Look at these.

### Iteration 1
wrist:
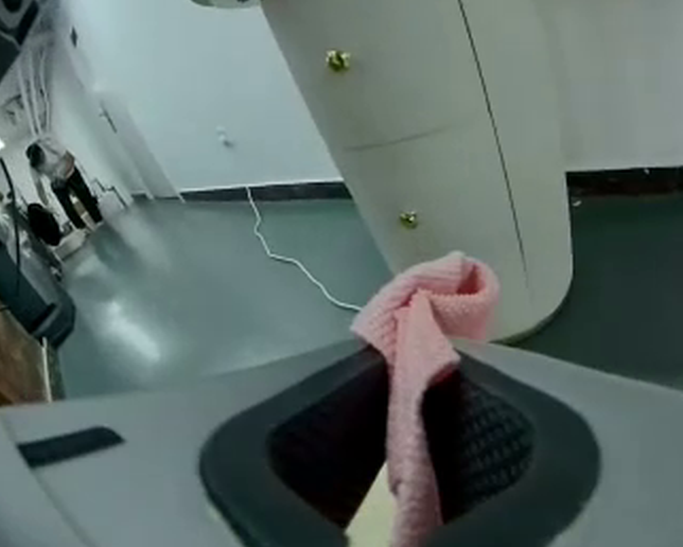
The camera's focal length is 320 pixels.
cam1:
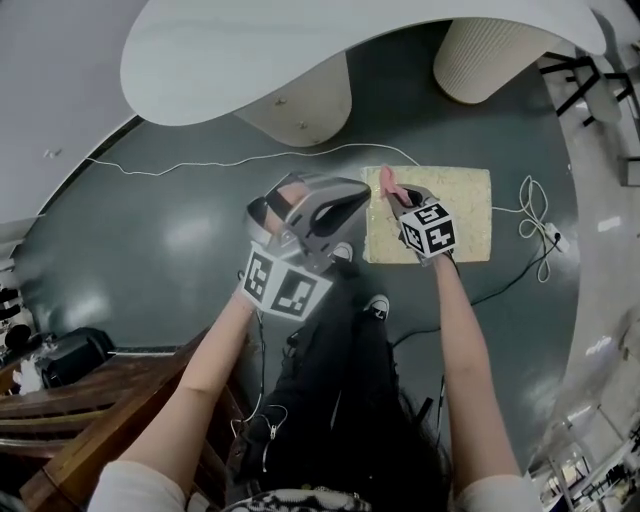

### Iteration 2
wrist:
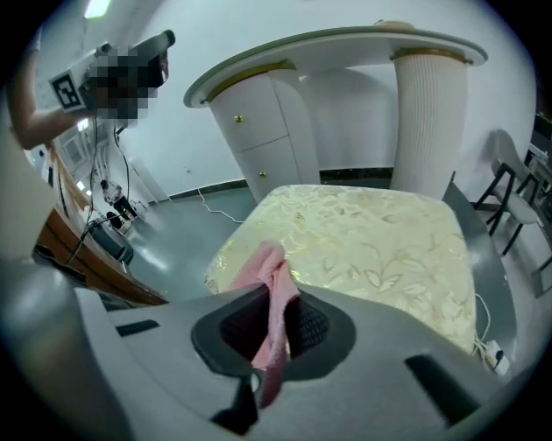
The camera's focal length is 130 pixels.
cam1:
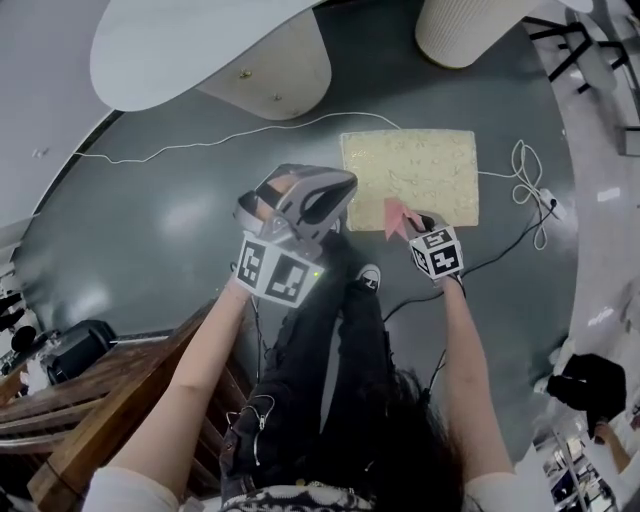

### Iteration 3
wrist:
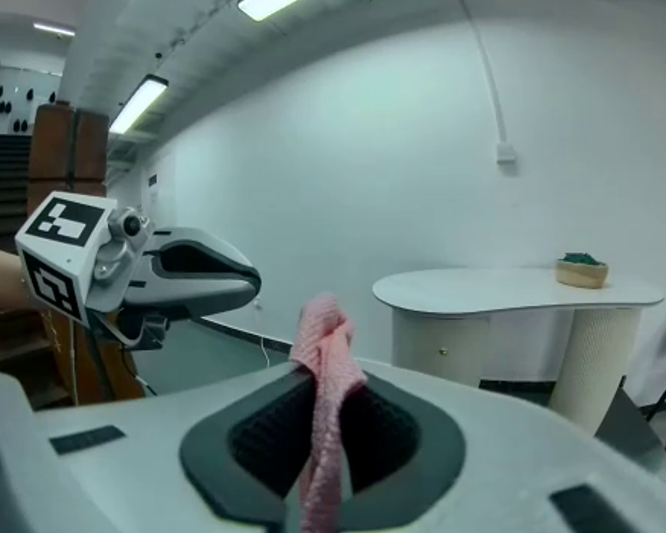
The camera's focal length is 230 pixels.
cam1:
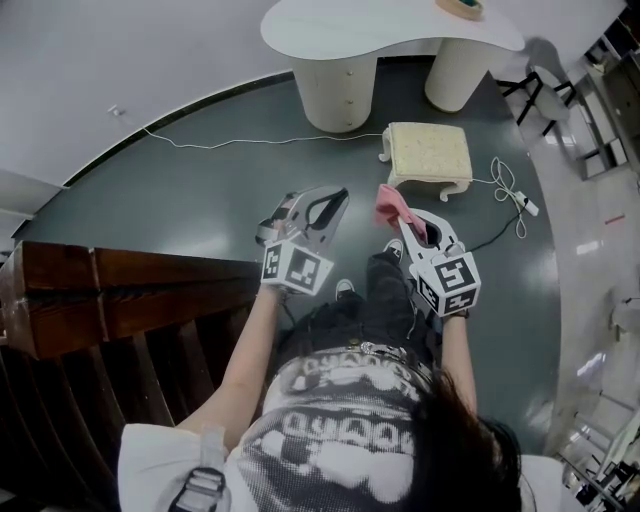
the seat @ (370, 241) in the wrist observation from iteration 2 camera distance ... 13.3cm
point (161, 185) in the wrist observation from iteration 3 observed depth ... 235.6cm
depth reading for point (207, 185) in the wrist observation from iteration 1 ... 211.9cm
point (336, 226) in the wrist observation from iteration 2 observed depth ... 16.1cm
